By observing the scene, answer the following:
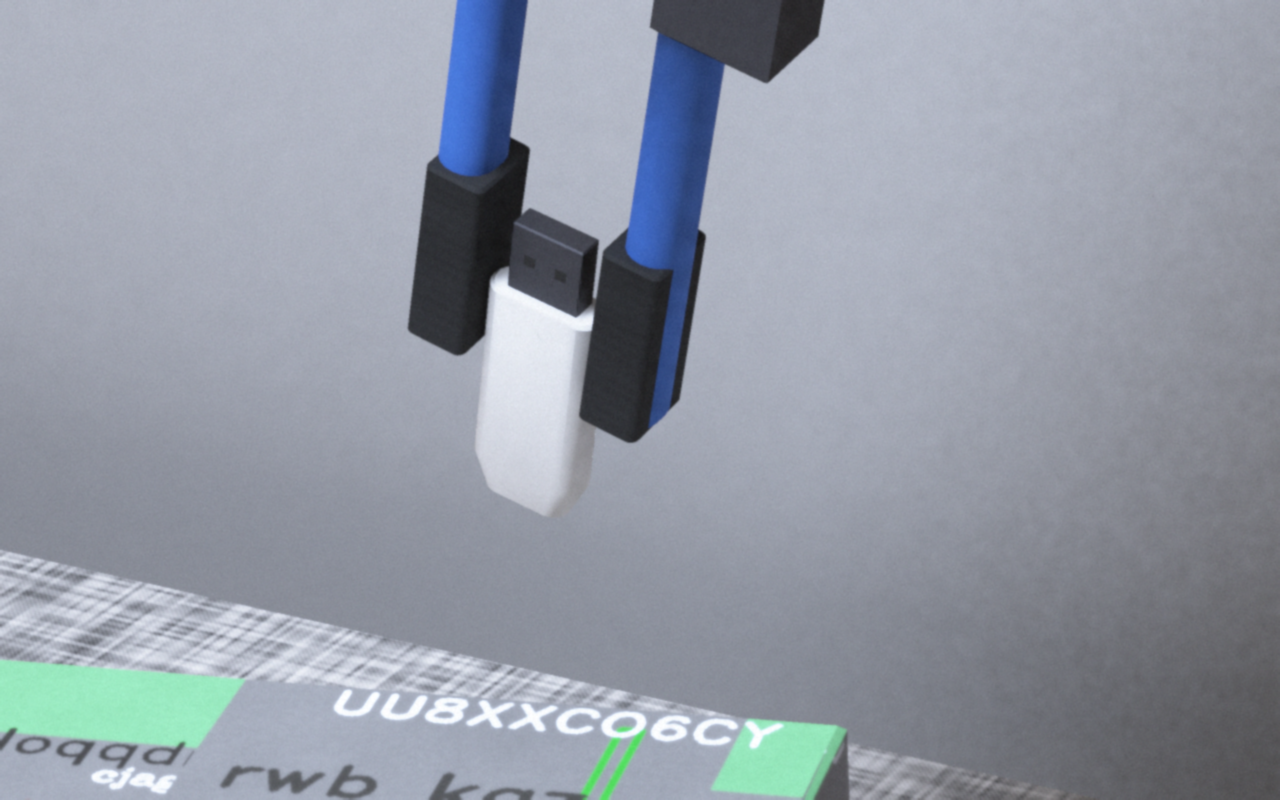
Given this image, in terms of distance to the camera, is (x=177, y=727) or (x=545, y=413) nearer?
(x=177, y=727)

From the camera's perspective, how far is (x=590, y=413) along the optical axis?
807 mm

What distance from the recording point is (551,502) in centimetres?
82.7

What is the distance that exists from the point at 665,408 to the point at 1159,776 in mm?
282

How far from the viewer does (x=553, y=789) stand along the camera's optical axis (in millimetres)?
571

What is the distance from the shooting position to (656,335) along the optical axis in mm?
795

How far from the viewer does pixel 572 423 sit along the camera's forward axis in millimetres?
816

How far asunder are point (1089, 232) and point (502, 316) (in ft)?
0.789

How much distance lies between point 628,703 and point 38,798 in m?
0.483

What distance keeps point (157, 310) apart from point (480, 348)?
79 mm

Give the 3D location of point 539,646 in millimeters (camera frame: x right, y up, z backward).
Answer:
(-20, -50, -1133)

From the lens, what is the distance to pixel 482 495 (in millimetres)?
1126

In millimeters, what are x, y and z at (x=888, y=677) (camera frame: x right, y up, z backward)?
(48, -54, -1091)

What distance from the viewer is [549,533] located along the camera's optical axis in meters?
1.121

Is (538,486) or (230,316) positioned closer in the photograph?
(538,486)

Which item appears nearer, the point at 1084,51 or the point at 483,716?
the point at 483,716

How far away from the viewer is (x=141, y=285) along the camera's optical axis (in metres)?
1.152

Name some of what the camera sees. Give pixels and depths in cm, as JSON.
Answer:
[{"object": "USB stick", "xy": [538, 368], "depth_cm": 81.3}]
